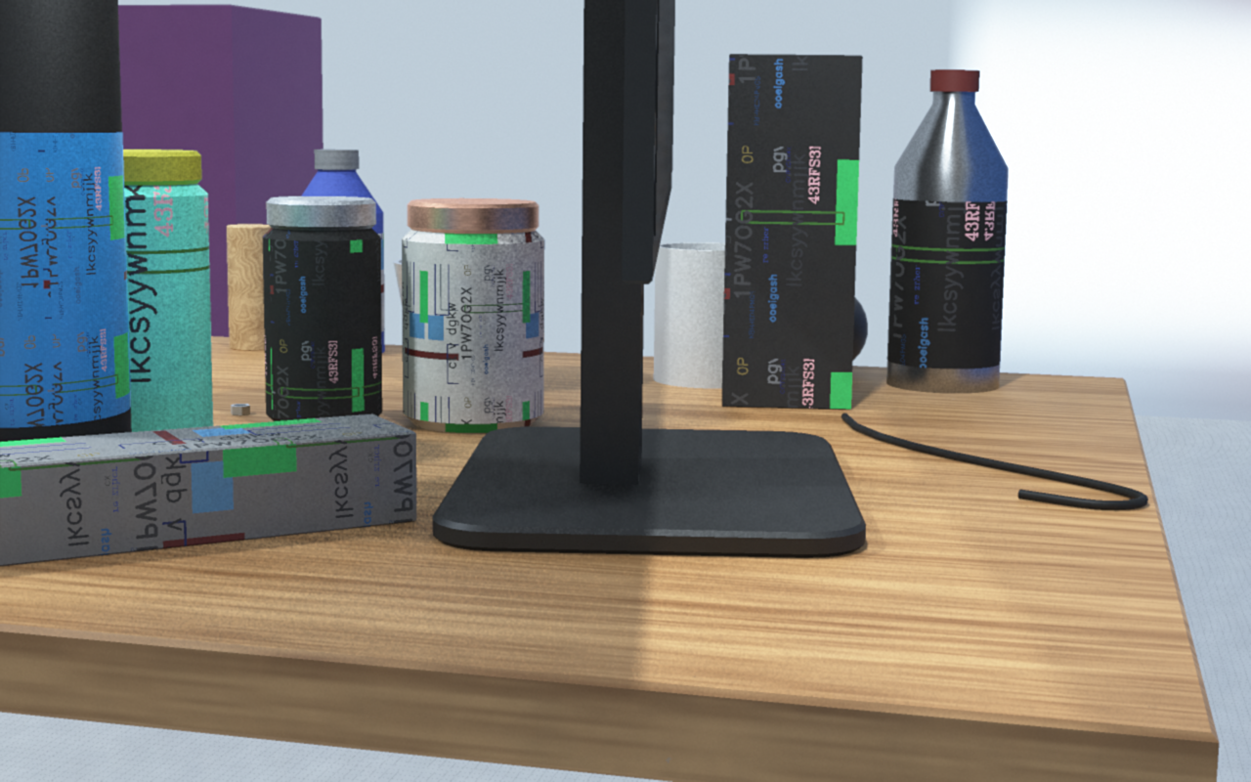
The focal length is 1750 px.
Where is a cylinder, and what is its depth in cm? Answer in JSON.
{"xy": [245, 286], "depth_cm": 120.7}
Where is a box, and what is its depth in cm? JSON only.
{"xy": [791, 230], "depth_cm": 98.4}
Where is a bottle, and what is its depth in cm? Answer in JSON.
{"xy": [948, 247], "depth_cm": 105.0}
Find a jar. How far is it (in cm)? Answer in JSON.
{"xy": [473, 314], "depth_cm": 89.5}
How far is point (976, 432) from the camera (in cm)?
93.2
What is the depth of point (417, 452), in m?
0.858
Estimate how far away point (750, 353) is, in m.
0.996
